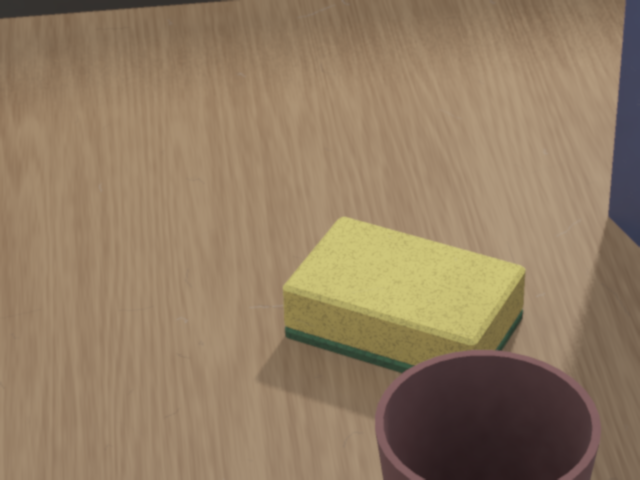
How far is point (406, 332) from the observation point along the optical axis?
0.859 m

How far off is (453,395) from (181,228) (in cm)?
27.1

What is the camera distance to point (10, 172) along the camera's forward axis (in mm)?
1008

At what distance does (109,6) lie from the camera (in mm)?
1361

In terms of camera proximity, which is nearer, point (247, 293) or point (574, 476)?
point (574, 476)

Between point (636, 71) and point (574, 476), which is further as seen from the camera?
point (636, 71)

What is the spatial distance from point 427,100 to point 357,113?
0.039 m

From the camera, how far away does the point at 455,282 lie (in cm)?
87.8

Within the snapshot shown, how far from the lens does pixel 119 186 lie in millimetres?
996

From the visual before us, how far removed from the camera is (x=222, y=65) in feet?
3.567

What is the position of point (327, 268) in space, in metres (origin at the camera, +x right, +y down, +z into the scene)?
(0.003, 0.013, 0.888)

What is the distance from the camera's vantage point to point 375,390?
0.867 meters

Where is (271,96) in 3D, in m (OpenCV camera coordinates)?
(-0.026, -0.077, 1.061)

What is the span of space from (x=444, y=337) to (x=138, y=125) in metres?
0.263

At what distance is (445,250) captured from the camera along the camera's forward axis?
0.897m

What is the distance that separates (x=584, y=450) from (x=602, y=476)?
0.124 metres

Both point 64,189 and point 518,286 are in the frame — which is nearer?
point 518,286
